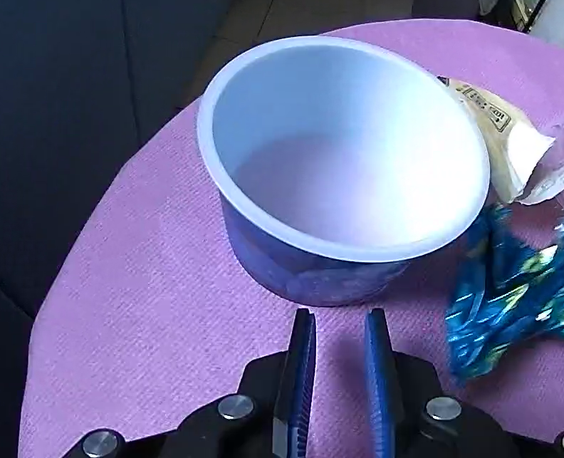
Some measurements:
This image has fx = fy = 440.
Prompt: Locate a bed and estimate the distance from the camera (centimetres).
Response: The camera can't see the bed from here.

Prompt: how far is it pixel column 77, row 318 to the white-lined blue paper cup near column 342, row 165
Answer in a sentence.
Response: My estimate is 10.9 centimeters.

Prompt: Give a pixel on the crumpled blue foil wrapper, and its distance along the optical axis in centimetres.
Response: column 520, row 293, 12.2 centimeters

